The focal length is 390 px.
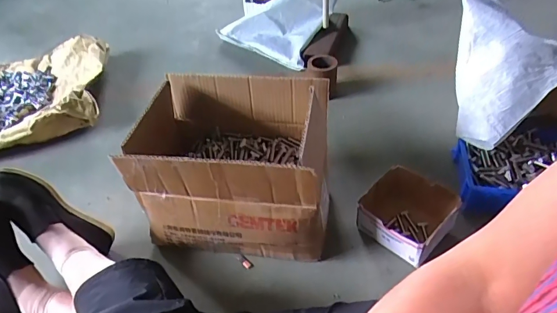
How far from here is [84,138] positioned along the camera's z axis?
1083 mm

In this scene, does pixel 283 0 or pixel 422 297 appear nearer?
pixel 422 297

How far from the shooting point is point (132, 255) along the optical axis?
0.815m

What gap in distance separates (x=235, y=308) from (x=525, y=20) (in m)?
1.583

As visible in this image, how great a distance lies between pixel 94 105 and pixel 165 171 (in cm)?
56.7

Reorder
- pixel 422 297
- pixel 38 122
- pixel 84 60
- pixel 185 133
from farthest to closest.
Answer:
1. pixel 84 60
2. pixel 38 122
3. pixel 185 133
4. pixel 422 297

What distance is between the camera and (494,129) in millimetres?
777

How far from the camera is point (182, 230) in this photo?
2.437ft

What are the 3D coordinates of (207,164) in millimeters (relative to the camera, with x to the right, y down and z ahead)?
(-109, 13, 599)

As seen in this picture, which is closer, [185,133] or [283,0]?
[185,133]

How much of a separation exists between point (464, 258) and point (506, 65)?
27.38 inches

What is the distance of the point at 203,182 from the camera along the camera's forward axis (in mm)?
639

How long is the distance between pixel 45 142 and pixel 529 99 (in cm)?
117.4

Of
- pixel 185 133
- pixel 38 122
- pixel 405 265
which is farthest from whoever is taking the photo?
pixel 38 122

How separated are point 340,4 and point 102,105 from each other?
0.852m

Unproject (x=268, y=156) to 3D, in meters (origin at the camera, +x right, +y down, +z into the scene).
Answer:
(-0.020, 0.001, 0.819)

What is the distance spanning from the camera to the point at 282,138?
840mm

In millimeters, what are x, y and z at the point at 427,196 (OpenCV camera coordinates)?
(303, 82, 795)

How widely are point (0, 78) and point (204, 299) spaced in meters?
1.090

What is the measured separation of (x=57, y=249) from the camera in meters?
0.680

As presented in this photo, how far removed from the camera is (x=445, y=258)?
0.350 m

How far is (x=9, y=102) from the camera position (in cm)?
115.6

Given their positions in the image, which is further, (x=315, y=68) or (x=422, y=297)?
(x=315, y=68)
